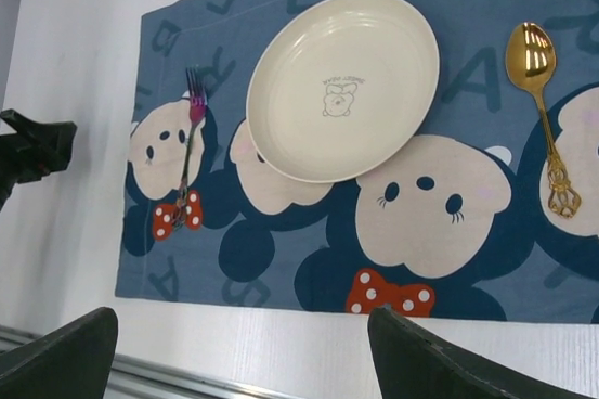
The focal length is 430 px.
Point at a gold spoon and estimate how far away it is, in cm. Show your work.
Pixel: (530, 55)
Edge pixels: (524, 23), (557, 213)
Apparent size = sqrt((557 - 524)**2 + (213 - 23)**2) = 193 px
Physical size ~ 16.3 cm
Depth = focal length * physical size / apparent size = 430 * 16.3 / 193 = 36.3 cm
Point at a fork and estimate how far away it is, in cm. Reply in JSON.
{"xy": [195, 88], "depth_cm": 55.3}
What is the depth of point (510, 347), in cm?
34.2
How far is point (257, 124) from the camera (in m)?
0.474
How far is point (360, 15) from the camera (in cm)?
43.3
